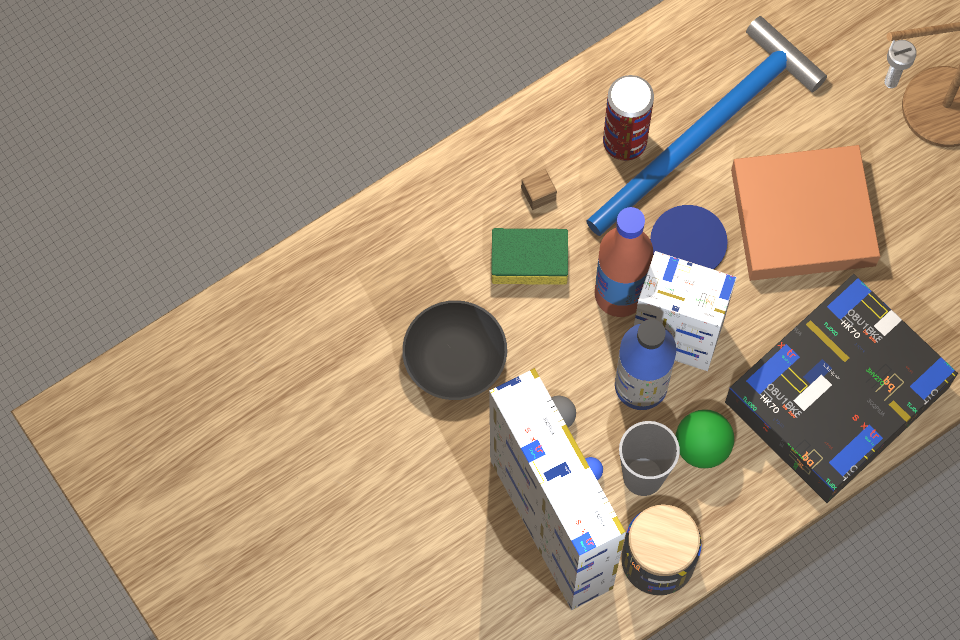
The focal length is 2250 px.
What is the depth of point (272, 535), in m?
2.54
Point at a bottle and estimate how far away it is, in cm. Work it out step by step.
Position in the image: (645, 365)
Edge pixels: (618, 360), (672, 369)
Span in pixels = sqrt((672 - 618)^2 + (369 - 360)^2) = 55 px
Physical span: about 6.0 cm
Depth = focal length * physical span / span in pixels = 2250 * 6.0 / 55 = 245.5 cm
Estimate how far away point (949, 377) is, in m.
2.53
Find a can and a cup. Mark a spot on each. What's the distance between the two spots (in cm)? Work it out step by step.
Can: at (628, 117), depth: about 256.4 cm
Cup: at (647, 456), depth: about 255.5 cm
Difference in the image plane: about 38.7 cm
Depth difference = 256.4 - 255.5 = 0.9 cm
Total distance = sqrt(difference in the image plane^2 + depth difference^2) = sqrt(38.7^2 + 0.9^2) = 38.7 cm
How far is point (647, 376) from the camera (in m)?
2.46
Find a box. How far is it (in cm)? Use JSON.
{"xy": [554, 489], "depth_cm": 227.6}
